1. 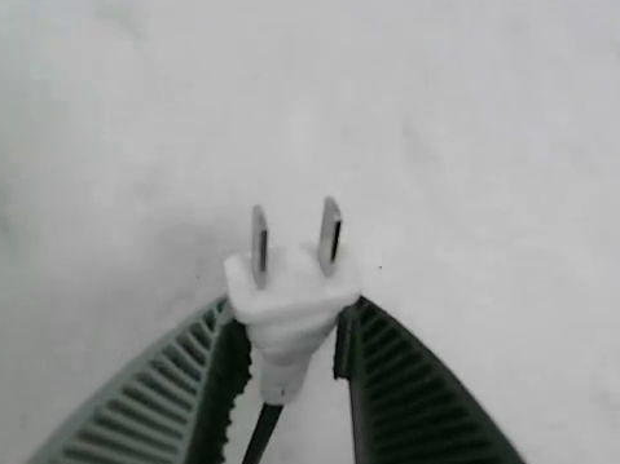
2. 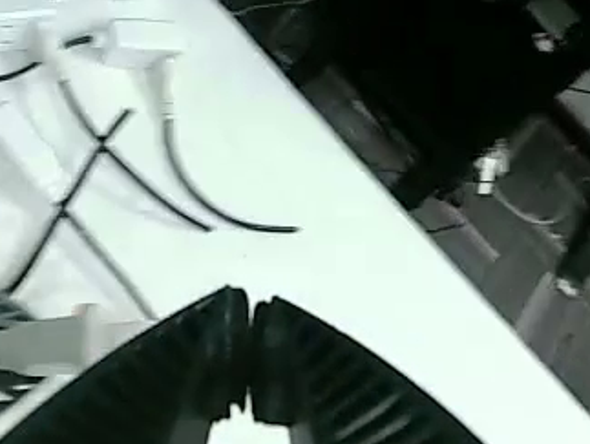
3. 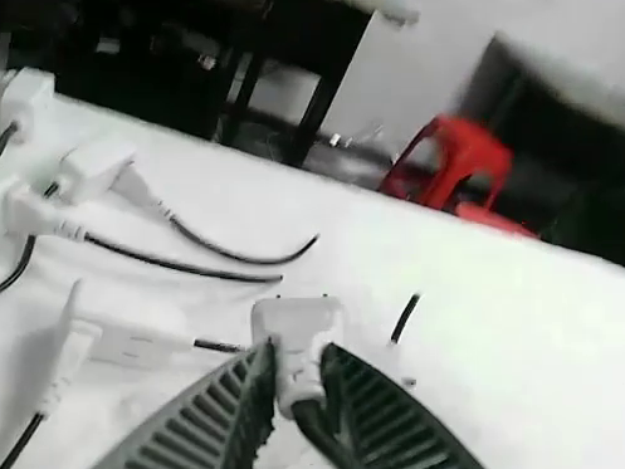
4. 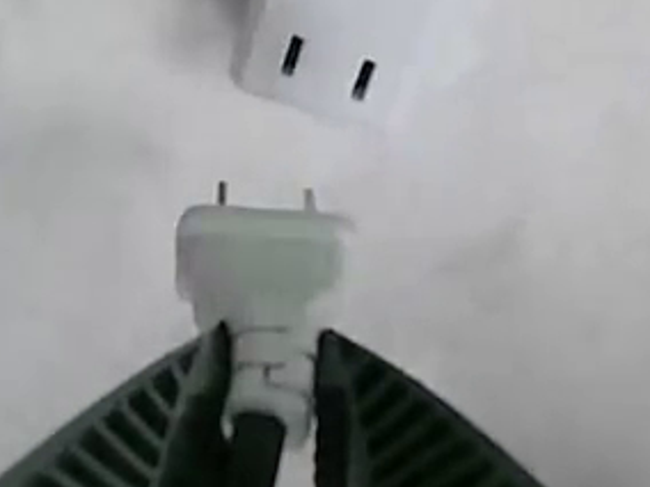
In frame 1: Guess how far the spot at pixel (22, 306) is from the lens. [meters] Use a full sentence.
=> Judging by eye, the spot at pixel (22, 306) is 0.170 m from the camera.
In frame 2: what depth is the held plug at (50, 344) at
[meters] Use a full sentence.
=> The distance from the camera to the held plug at (50, 344) is 0.197 m.
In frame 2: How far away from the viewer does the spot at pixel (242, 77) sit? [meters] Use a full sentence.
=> The depth of the spot at pixel (242, 77) is 0.576 m.
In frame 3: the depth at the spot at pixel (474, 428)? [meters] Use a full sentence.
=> Looking through the camera, the spot at pixel (474, 428) is about 0.298 m away.
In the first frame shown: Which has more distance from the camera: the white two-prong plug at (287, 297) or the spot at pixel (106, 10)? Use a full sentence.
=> Comparing the spot at pixel (106, 10) with the white two-prong plug at (287, 297), the object at greater depth is the spot at pixel (106, 10).
